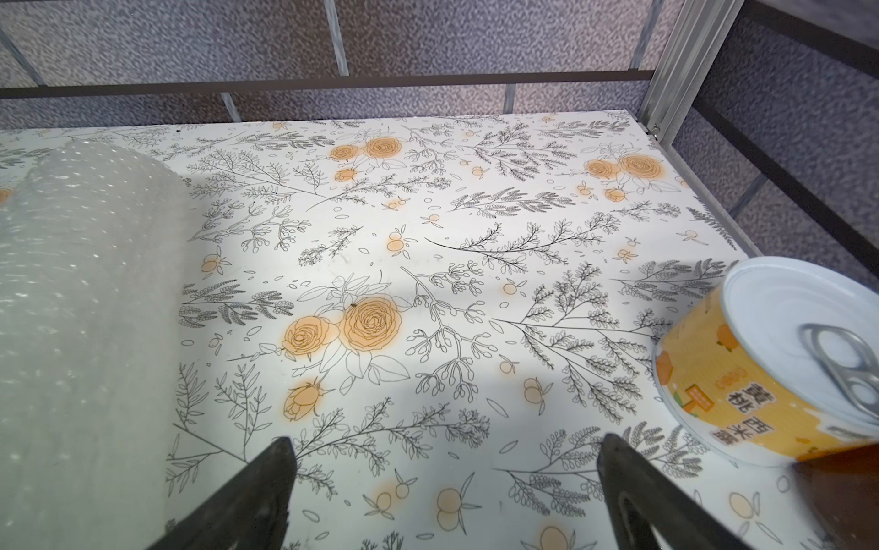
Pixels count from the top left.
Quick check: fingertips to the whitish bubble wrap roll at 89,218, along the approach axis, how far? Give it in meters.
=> ~0.097 meters.
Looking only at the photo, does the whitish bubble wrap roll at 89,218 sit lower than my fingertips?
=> No.
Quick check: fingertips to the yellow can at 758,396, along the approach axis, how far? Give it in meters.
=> ~0.032 meters.
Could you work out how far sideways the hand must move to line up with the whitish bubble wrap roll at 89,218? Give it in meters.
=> Left 0.192 meters.
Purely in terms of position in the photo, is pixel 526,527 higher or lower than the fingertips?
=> Lower.
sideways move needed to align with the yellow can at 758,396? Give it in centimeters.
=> Right 13.0 centimeters.
